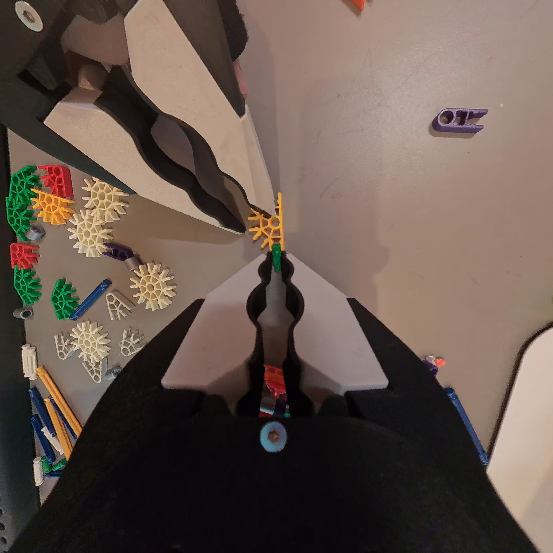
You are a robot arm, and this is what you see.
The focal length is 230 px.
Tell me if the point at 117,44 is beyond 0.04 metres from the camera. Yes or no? Yes
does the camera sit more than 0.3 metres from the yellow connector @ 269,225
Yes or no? No
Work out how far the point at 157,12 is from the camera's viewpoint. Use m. The point at 157,12 sits about 0.070 metres away.
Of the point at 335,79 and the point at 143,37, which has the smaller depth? It looks like the point at 143,37 is nearer.
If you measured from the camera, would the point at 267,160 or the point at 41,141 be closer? The point at 41,141 is in front.
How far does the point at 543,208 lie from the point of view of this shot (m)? About 0.128 metres.
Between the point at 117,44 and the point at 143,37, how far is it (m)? Close to 0.026 metres.
